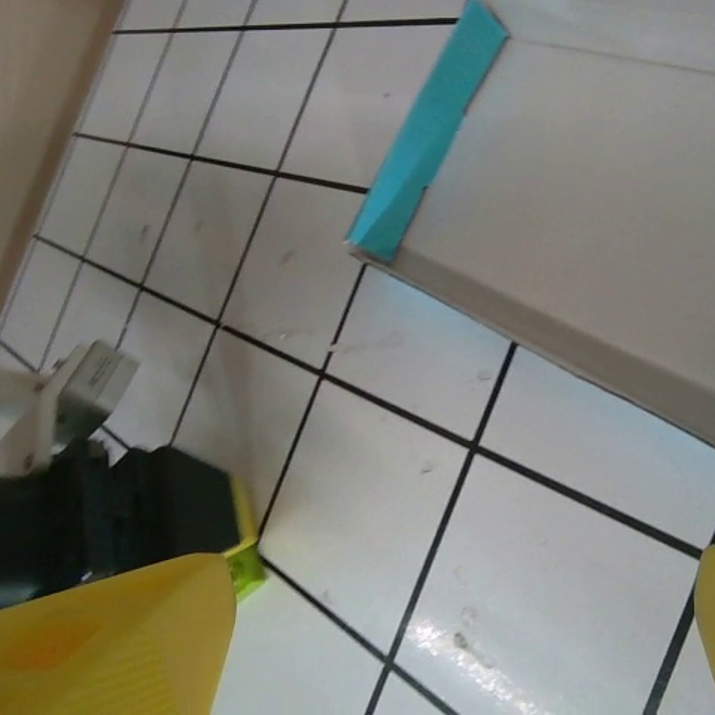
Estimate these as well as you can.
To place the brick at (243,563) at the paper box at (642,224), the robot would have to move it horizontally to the right in the image.
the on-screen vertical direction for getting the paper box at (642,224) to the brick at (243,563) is down
